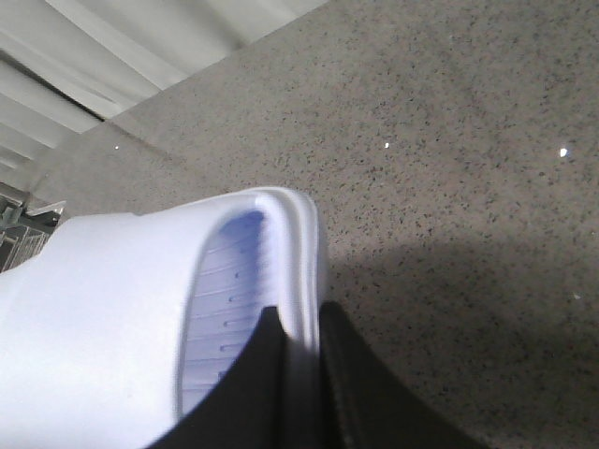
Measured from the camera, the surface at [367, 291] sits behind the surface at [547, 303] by 79 mm.
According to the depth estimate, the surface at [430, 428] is 64 mm from the camera.
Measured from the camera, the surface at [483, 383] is 243 mm away.
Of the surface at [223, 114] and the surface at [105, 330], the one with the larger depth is the surface at [223, 114].
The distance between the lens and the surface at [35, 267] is 164 mm.
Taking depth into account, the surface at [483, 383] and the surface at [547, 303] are 53 mm apart.
